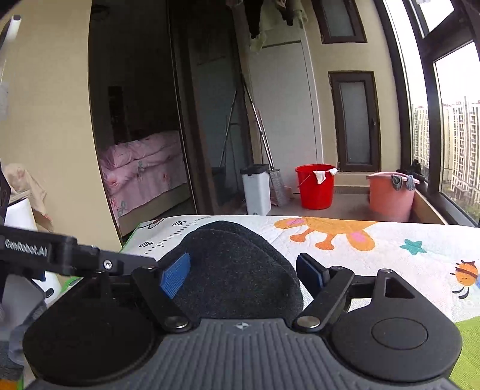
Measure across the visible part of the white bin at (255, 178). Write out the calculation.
Actual size ~ 20.2 cm
Edge pixels: (244, 190), (269, 189)
Apparent size = sqrt((269 - 244)**2 + (190 - 189)**2) = 25 px
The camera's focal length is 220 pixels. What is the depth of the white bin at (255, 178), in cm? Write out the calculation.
Distance from the camera = focal length * actual size / apparent size = 220 * 20.2 / 25 = 177.8 cm
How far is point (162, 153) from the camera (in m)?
1.812
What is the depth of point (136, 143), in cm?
157.0
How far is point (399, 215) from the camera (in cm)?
126.7
